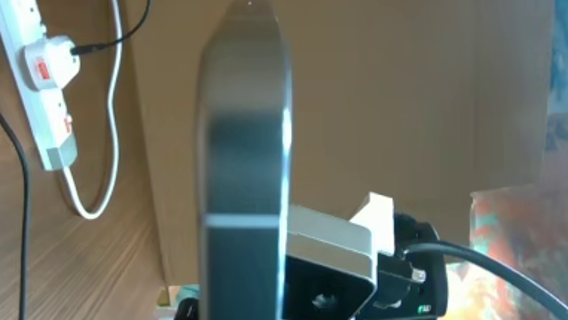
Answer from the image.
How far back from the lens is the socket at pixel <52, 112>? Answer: 52.3 cm.
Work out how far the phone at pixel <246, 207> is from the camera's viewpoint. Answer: 5.3 cm.
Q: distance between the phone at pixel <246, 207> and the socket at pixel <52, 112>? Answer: 53.8 cm.
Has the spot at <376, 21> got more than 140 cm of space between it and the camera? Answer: No.
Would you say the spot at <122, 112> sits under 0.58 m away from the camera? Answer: No.
